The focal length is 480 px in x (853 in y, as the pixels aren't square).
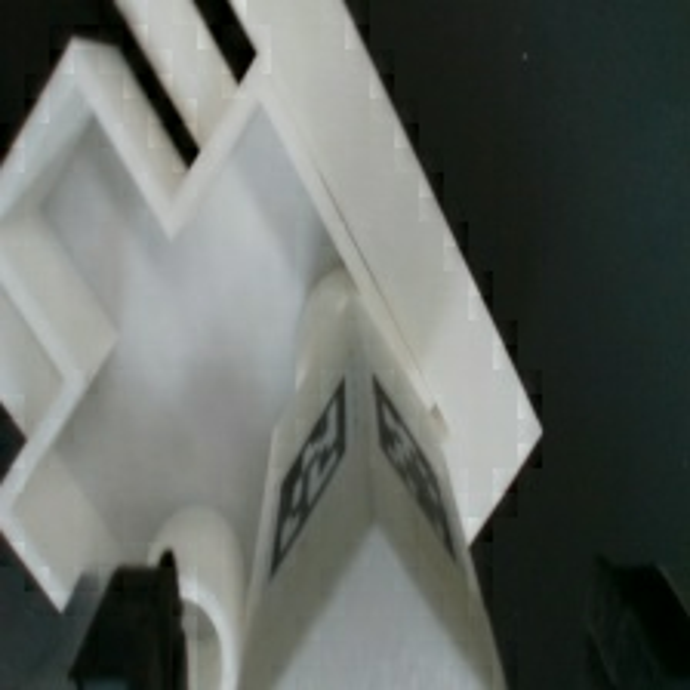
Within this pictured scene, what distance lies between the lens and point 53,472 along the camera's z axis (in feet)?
0.498

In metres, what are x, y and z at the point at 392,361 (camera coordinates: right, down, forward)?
(0.011, 0.003, 0.123)

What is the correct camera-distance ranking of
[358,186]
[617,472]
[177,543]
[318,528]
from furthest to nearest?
[617,472]
[177,543]
[358,186]
[318,528]

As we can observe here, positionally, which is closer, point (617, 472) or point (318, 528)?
point (318, 528)

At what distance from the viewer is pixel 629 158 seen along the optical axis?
16.1 cm

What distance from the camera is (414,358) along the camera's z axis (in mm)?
134

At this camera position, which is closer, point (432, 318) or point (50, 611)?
point (432, 318)

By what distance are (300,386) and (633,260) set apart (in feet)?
0.387

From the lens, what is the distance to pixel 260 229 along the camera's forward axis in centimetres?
15.2

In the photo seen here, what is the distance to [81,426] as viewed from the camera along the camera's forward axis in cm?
15.6

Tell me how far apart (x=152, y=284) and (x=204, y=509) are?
45 millimetres

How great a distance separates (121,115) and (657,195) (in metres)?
0.166

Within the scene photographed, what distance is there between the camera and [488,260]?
162 mm

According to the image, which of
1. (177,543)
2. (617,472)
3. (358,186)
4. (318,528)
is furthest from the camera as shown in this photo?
(617,472)

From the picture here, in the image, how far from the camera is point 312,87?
12.1cm

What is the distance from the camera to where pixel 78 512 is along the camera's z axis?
0.504 ft

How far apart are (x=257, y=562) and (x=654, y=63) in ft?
0.496

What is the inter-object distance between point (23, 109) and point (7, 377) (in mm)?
44

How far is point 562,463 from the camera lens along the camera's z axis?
0.577 ft

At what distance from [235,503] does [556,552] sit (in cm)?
11.7

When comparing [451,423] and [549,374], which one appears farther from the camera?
[549,374]

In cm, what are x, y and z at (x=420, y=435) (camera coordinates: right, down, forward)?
(1.6, 1.2, 11.1)

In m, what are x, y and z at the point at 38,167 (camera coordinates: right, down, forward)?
(-0.082, -0.025, 0.129)
